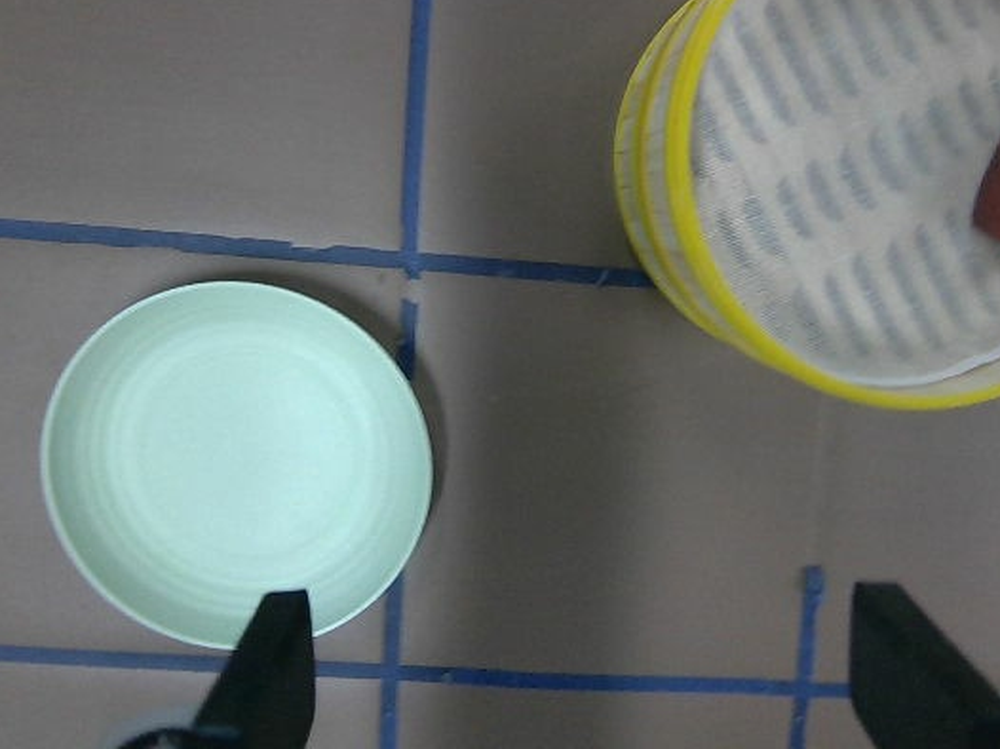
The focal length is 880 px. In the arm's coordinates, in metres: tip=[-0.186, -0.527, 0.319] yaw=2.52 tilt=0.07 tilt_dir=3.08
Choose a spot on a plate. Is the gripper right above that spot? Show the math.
Plate: at (238, 443)
Where the gripper would land: (497, 356)
Offset right in the picture: about -0.143 m
Offset up in the picture: about -0.044 m
Picture right, in the arm's axes = (cos(yaw), sin(yaw)) = (cos(2.52), sin(2.52)) = (-0.813, 0.582)
Picture up, in the arm's axes = (-sin(yaw), cos(yaw)) = (-0.582, -0.813)
Move = offset right * picture right + offset up * picture up = -0.143 * (-0.813, 0.582) + (-0.044) * (-0.582, -0.813) = (0.142, -0.047) m
Target = tip + move = (-0.186, -0.527) + (0.142, -0.047) = (-0.044, -0.574) m
Distance to move = sqrt(0.142^2 + (-0.047)^2) = 0.150 m
Lined up (within 0.02 m)? 0.150 >= 0.02, so no
